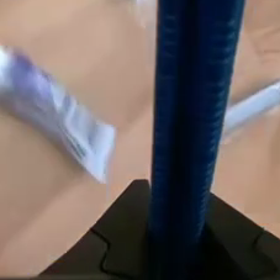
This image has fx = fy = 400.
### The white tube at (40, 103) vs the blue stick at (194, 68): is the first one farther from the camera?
yes

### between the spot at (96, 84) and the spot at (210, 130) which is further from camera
the spot at (96, 84)

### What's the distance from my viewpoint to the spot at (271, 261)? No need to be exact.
0.06 m

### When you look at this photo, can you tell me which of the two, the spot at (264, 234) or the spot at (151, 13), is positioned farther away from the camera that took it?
the spot at (151, 13)

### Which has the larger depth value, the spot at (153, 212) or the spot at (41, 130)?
the spot at (41, 130)

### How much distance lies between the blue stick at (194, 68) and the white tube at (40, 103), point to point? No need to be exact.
0.15 m

